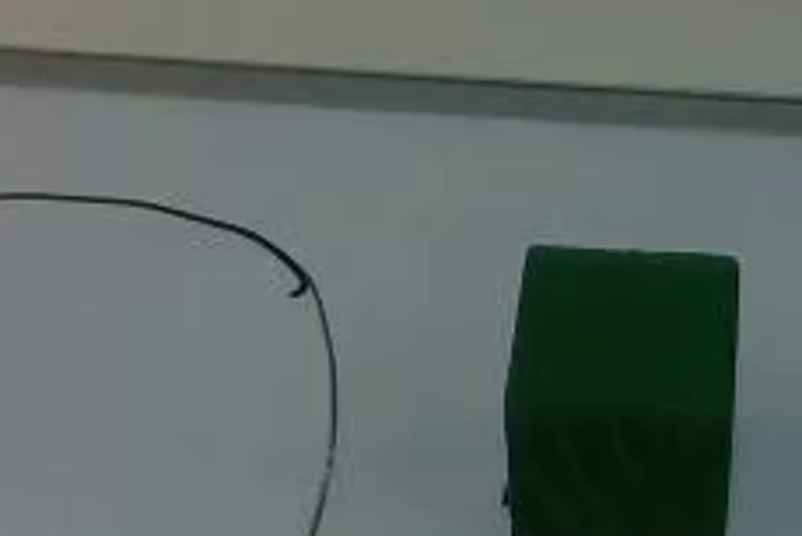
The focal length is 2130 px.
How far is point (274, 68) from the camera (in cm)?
61.0
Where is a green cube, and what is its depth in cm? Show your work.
Pixel: (625, 348)
Edge pixels: (506, 397), (733, 408)
Apparent span = sqrt((733 - 506)^2 + (408 - 397)^2) = 227 px
Real span ≈ 4.8 cm
Depth = focal length * real span / apparent span = 2130 * 4.8 / 227 = 45.0 cm
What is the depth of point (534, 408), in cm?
44.9
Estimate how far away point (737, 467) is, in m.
0.505
